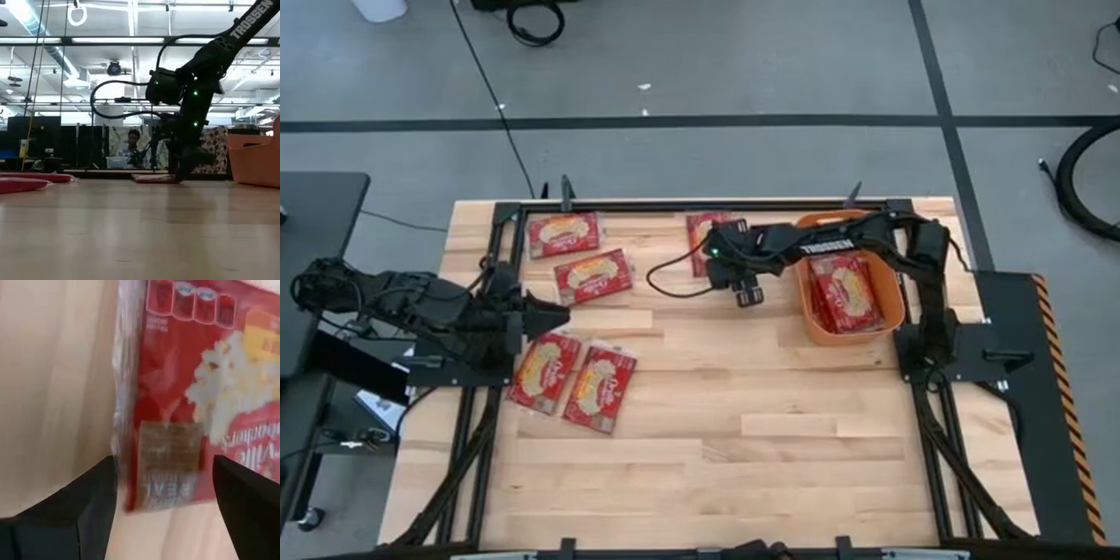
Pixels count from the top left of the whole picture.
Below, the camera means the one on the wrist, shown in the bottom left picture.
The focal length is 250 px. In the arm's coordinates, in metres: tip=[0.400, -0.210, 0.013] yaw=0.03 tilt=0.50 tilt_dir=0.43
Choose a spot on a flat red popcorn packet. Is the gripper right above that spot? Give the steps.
Flat red popcorn packet: pixel (239, 403)
Where the gripper would land: (165, 463)
Offset right in the image ≈ 0.041 m
Offset up in the image ≈ 0.025 m
Image right, in the arm's axes = (cos(yaw), sin(yaw)) = (cos(0.03), sin(0.03)) = (1.000, 0.030)
Image up, in the arm's axes = (-sin(yaw), cos(yaw)) = (-0.030, 1.000)
Move = offset right × image right + offset up × image up = 0.041 × (1.000, 0.030) + 0.025 × (-0.030, 1.000) = (0.040, 0.026) m
Goal = tip + move = (0.400, -0.210) + (0.040, 0.026) = (0.440, -0.184) m
Length of the move = √(0.040² + 0.026²) = 0.048 m
Lined up (within 0.02 m)? 0.048 ≥ 0.02, so no
